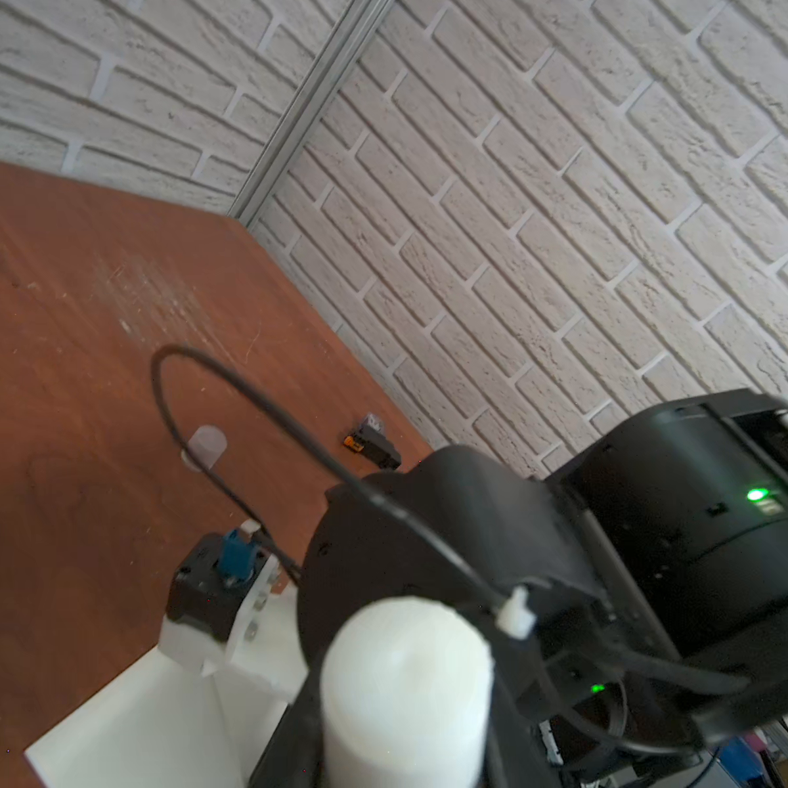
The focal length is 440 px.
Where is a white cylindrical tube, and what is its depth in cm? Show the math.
Location: (407, 668)
Edges: (320, 692), (490, 692)
Span in the image = 490 - 320 = 170 px
Actual span: about 2.5 cm
Depth = focal length * actual span / span in the image = 440 * 2.5 / 170 = 6.5 cm
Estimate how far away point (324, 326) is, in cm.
69.5
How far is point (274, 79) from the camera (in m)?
0.630
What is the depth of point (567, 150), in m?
0.594
